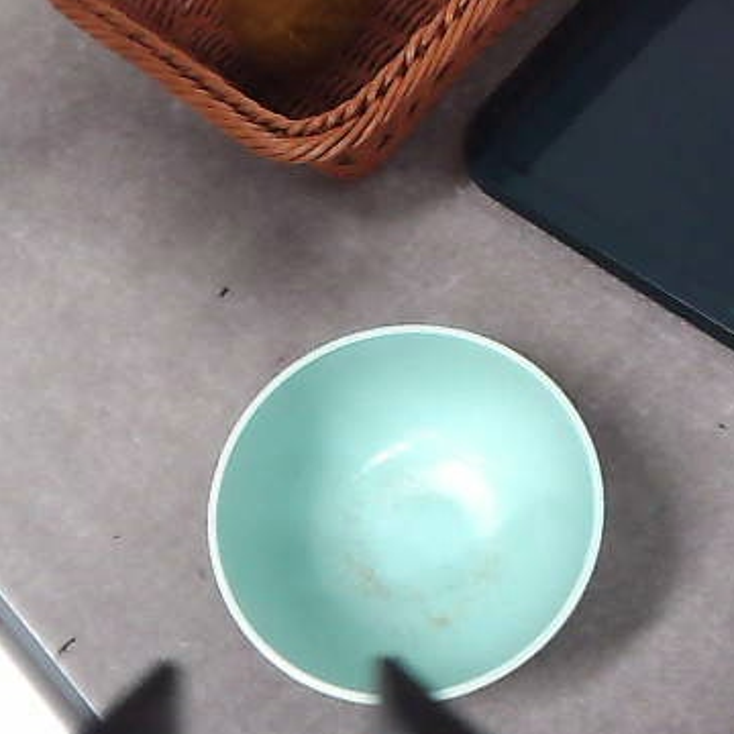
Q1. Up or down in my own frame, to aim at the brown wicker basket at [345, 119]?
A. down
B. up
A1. B

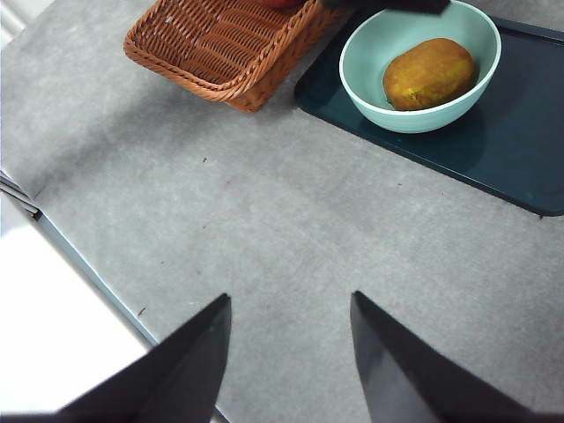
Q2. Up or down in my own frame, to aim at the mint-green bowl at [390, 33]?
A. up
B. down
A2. A

